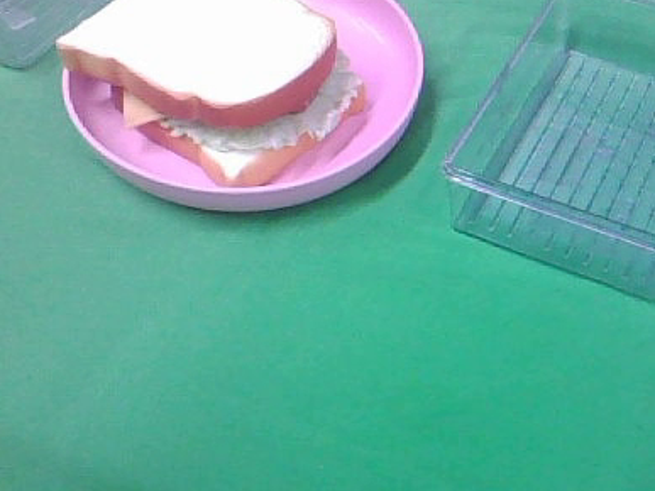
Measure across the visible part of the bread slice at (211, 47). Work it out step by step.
Actual size ≈ 13.0 cm
Opposite edges: (114, 1), (312, 96)
Size in the image = √((312 − 114)² + (96 − 1)²) = 220 px
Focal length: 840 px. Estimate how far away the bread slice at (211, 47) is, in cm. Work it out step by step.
Distance = focal length × actual size ÷ size in the image = 840 × 13.0 ÷ 220 = 49.6 cm
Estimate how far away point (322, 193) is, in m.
0.461
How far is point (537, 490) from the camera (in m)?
0.377
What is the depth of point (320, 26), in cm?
47.5
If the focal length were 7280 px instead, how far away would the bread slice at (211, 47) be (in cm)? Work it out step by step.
Distance = focal length × actual size ÷ size in the image = 7280 × 13.0 ÷ 220 = 430.2 cm
